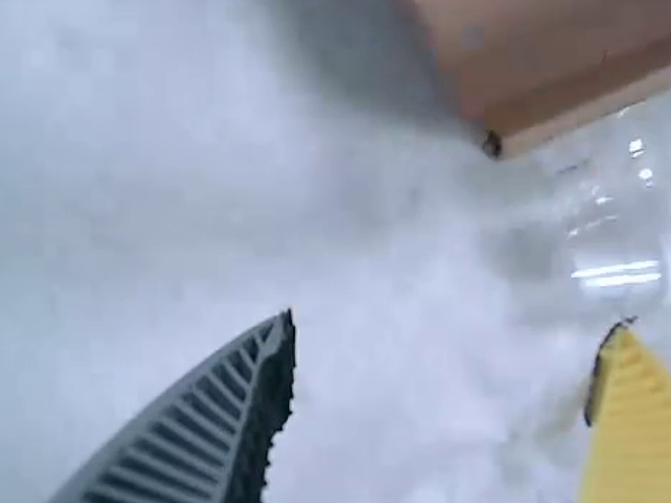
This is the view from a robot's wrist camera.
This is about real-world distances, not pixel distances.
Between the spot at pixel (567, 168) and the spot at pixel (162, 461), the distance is 141 mm.
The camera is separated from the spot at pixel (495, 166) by 188 mm.
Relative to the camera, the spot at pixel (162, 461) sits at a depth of 91 mm.
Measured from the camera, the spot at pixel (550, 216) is 189 mm away.
